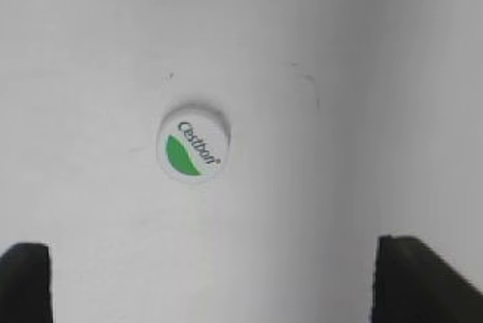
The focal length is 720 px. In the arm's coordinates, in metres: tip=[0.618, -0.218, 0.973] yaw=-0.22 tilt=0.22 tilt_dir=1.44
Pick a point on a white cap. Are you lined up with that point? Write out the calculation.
White cap: pixel (193, 136)
Spot straight below the gripper: (217, 117)
Error right in the picture ≈ -0.010 m
Error up in the picture ≈ -0.007 m
Picture right, in the arm's axes = (cos(yaw), sin(yaw)) = (cos(-0.22), sin(-0.22)) = (0.976, -0.218)
Picture up, in the arm's axes = (-sin(yaw), cos(yaw)) = (0.218, 0.976)
Move = error right · picture right + error up · picture up = -0.010 · (0.976, -0.218) + (-0.007) · (0.218, 0.976) = (-0.011, -0.005) m
Target = tip + move = (0.618, -0.218) + (-0.011, -0.005) = (0.607, -0.223) m
Length of the move = √((-0.011)² + (-0.005)²) = 0.012 m
Lined up (within 0.02 m)? 0.012 < 0.02, so yes
